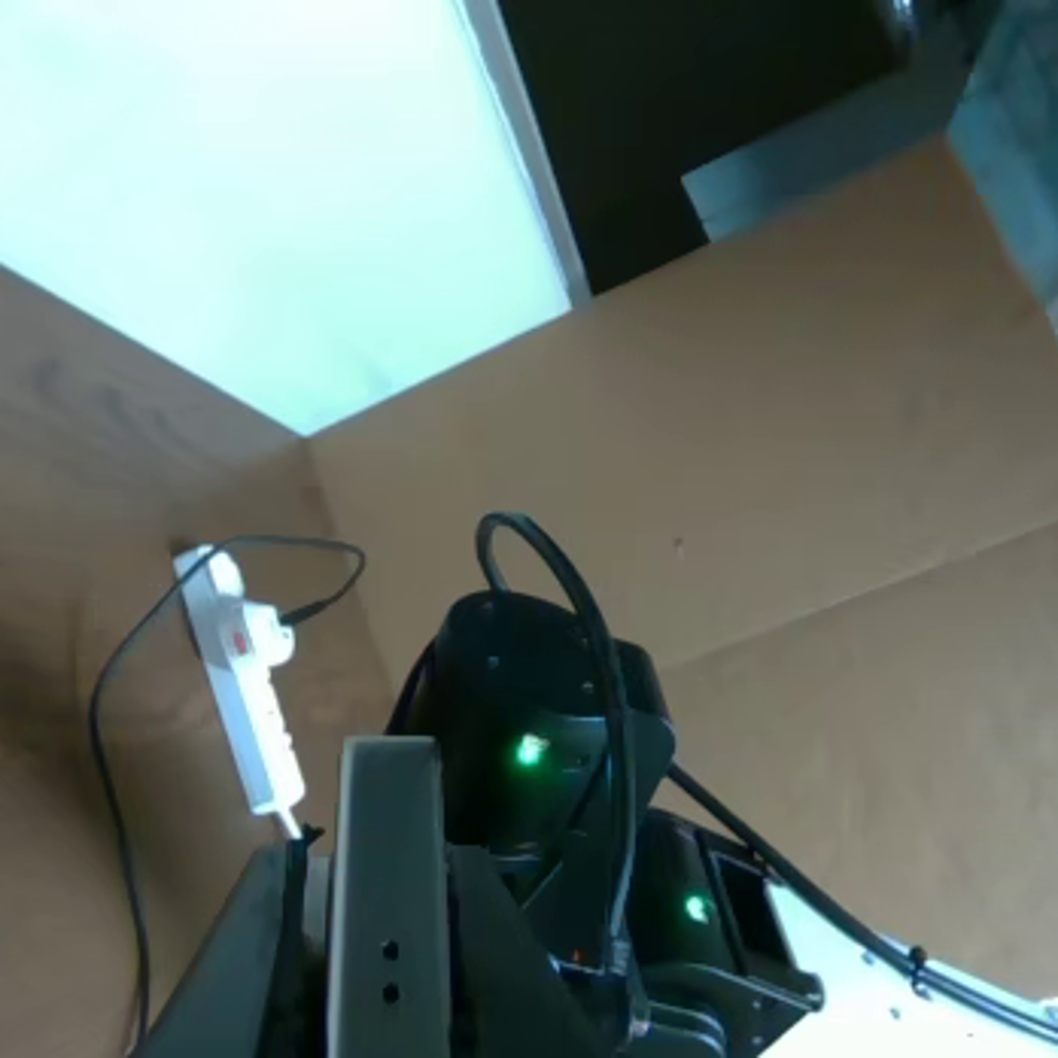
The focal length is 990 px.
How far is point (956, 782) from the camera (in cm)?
94.5
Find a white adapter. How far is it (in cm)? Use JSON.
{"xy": [247, 643], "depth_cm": 73.7}
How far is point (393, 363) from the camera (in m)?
1.125
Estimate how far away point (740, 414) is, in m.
1.062
